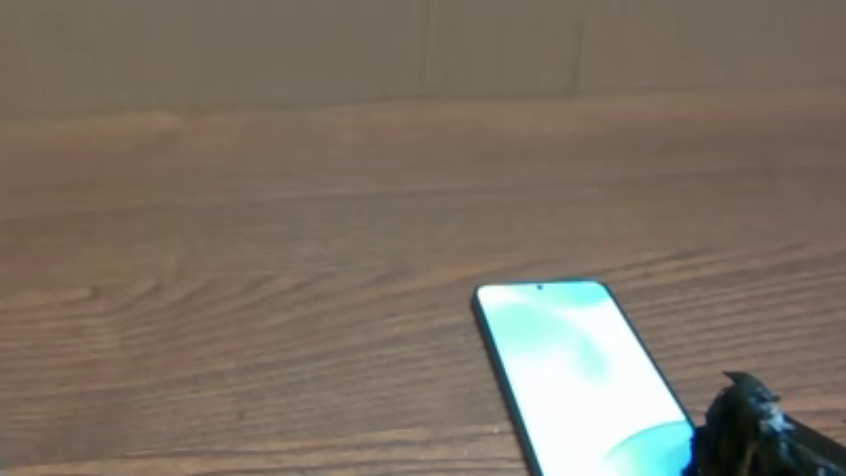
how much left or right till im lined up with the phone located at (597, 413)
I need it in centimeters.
Right 11.9 centimetres

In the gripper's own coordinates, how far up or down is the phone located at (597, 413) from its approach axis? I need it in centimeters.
Down 14.8 centimetres

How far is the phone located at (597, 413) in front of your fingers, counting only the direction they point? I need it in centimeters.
About 15.9 centimetres

